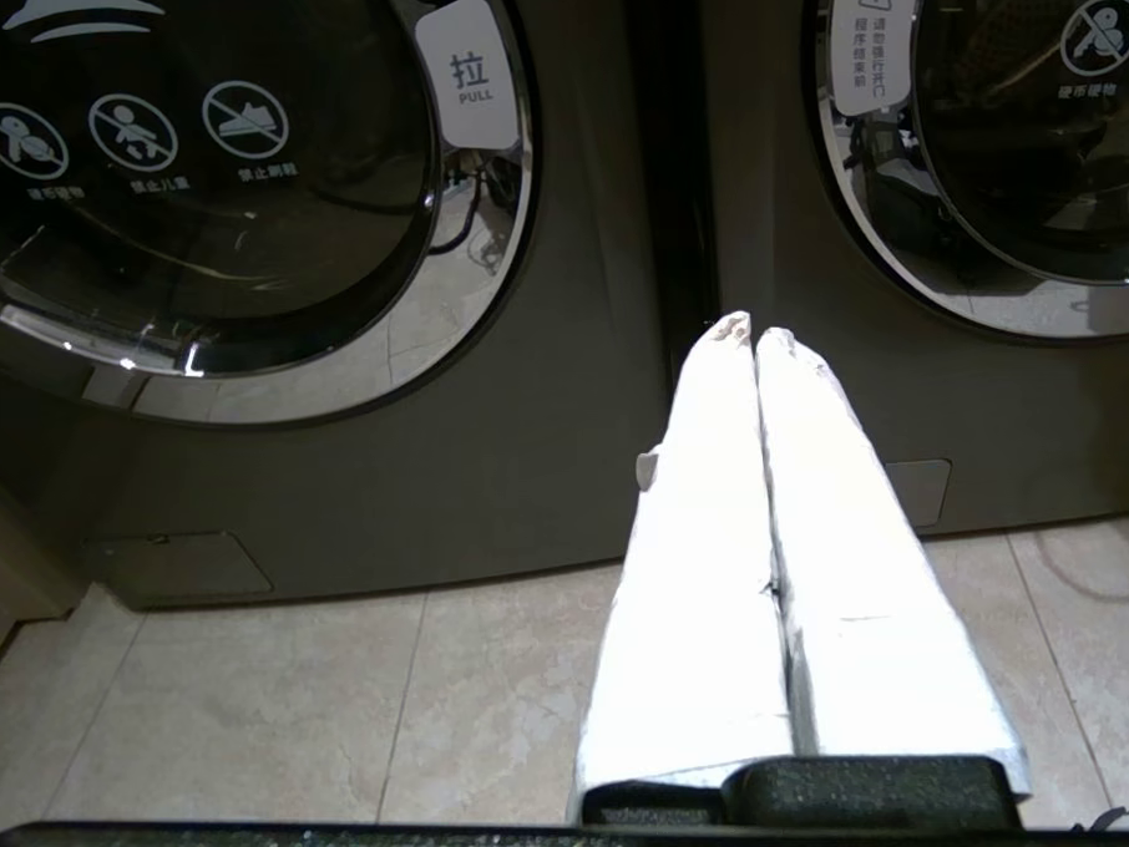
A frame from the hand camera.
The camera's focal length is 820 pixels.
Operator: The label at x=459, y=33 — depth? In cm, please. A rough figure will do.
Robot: 52 cm
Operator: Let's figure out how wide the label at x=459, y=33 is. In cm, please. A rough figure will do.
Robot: 5 cm
